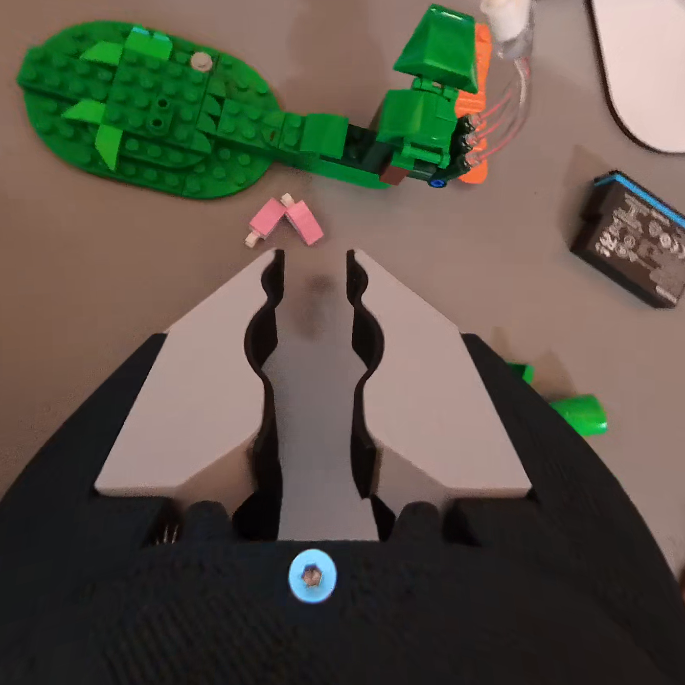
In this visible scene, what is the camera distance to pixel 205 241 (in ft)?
0.508

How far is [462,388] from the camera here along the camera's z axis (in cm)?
8.4

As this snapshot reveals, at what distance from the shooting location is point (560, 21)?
19.5 cm

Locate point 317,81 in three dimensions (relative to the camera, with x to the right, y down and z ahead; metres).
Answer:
(-0.011, -0.116, 0.166)

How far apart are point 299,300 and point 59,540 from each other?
0.381ft

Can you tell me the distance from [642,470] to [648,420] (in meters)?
0.022

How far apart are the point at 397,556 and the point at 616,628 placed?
2.6 centimetres

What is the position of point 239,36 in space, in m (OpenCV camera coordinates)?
(-0.044, -0.133, 0.158)

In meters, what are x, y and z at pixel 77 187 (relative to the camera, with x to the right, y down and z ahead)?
(-0.101, -0.060, 0.144)

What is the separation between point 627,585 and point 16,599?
0.253 feet

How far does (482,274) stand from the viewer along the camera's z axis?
18.3 cm

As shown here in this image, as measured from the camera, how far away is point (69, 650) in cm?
4.7

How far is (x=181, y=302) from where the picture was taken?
0.153 m

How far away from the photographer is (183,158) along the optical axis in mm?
146

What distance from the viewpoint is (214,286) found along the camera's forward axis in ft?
0.511

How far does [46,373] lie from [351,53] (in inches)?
7.09

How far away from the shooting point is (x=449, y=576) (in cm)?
5.5
